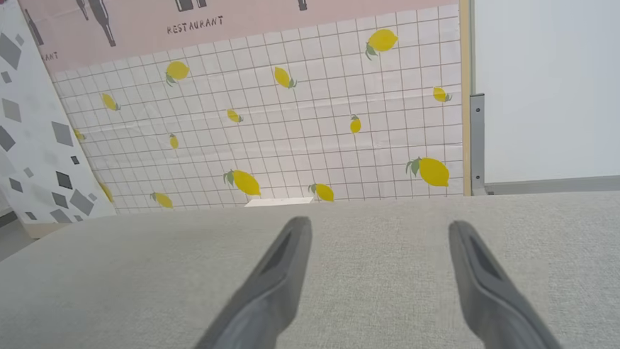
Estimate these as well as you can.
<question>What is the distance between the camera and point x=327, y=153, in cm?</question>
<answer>102.7 cm.</answer>
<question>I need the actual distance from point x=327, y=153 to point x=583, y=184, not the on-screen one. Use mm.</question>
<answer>792 mm.</answer>
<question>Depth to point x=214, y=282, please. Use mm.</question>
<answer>380 mm.</answer>
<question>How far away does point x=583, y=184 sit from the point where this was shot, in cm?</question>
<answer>96.1 cm.</answer>
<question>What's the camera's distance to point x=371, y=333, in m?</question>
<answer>0.265 m.</answer>
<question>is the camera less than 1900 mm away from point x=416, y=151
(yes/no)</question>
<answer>Yes.</answer>
